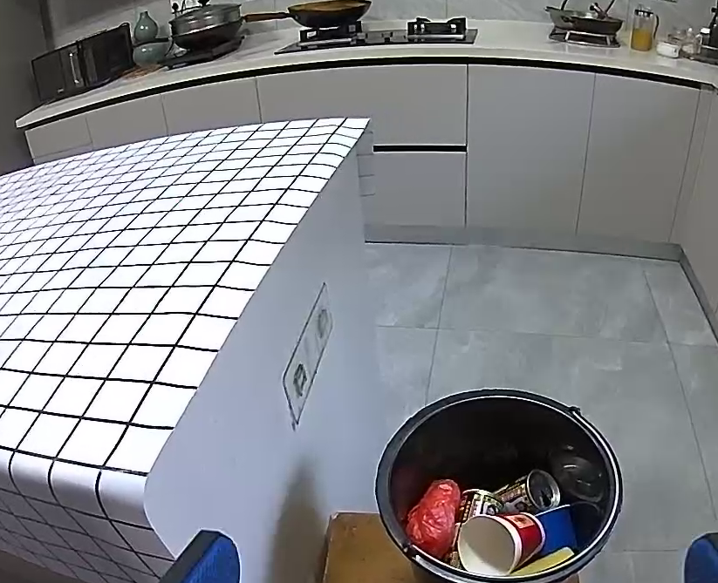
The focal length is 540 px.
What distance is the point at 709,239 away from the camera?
5.075 feet

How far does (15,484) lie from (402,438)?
375 mm

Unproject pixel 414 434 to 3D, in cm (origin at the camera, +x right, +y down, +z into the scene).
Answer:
(5.7, 15.0, 54.8)

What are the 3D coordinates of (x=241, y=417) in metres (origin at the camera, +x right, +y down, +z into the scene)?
(-0.103, 0.104, 0.443)

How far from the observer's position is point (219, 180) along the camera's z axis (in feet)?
2.17

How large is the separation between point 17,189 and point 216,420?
791mm

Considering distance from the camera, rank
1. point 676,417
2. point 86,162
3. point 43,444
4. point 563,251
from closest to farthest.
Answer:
point 43,444 → point 86,162 → point 676,417 → point 563,251

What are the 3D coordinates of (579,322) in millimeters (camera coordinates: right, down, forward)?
(725, 92, 1668)

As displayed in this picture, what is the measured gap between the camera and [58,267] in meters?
0.54

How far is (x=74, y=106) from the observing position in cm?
207.5

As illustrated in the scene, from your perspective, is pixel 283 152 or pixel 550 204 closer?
pixel 283 152

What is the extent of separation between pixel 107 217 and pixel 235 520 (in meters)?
0.41

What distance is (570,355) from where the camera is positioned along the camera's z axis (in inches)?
60.83

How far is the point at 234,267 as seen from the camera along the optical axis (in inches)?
18.73

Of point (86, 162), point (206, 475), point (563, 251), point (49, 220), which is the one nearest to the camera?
point (206, 475)

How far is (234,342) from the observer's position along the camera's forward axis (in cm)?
41.1

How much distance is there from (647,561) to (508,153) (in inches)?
56.09

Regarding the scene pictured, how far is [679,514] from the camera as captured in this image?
1039 mm

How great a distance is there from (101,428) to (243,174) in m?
0.41

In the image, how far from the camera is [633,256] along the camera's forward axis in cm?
195.9

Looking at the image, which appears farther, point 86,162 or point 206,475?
point 86,162

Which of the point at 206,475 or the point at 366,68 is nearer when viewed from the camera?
the point at 206,475

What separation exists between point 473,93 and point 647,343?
103.2cm
